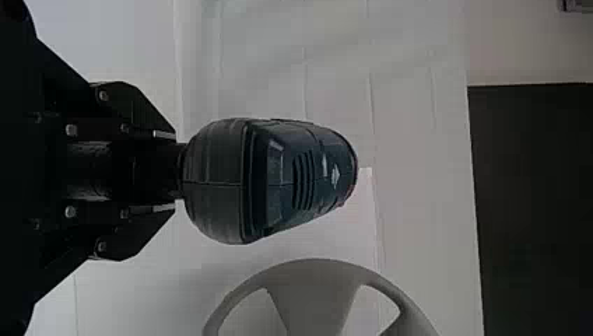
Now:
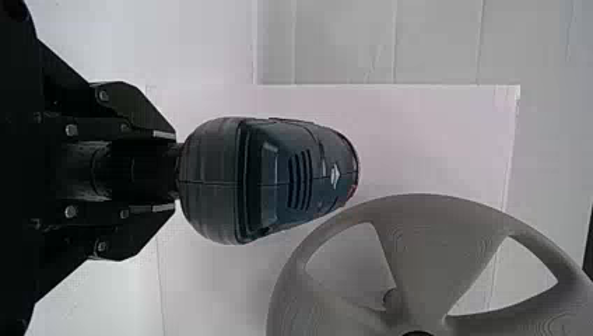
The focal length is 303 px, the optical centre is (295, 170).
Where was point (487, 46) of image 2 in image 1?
[378, 119]
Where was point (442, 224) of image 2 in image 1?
[316, 283]
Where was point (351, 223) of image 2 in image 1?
[252, 290]
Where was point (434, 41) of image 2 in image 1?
[337, 116]
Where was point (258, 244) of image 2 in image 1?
[179, 319]
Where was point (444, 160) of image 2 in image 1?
[326, 227]
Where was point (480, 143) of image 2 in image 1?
[351, 212]
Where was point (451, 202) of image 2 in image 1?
[322, 264]
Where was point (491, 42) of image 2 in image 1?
[381, 115]
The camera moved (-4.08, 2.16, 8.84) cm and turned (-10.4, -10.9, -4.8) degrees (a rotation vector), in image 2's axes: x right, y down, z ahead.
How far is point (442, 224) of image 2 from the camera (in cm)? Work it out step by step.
In image 1: (316, 283)
Lens distortion: small
Corrected for the turn = (316, 283) rotated by (10.4, 10.9, 4.8) degrees = (366, 230)
Shift in x = 366 − 442 = -76 px
Pixels from centre = 366 − 295 = 71 px
Depth = (focal length × move right − pixels from centre × move ahead) ÷ shift = (303 × (-4.08) − 71 × 8.84) ÷ (-76) = (-1236.24 − 627.64) ÷ (-76) = -1863.88 ÷ (-76) = 24.5 cm
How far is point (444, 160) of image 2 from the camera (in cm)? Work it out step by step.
In image 1: (326, 227)
Lens distortion: small
Corrected for the turn = (326, 227) rotated by (10.4, 10.9, 4.8) degrees = (382, 177)
Shift in x = 382 − 444 = -62 px
Pixels from centre = 382 − 295 = 87 px
Depth = (focal length × move right − pixels from centre × move ahead) ÷ shift = (303 × (-4.08) − 87 × 8.84) ÷ (-62) = (-1236.24 − 769.08) ÷ (-62) = -2005.32 ÷ (-62) = 32.3 cm
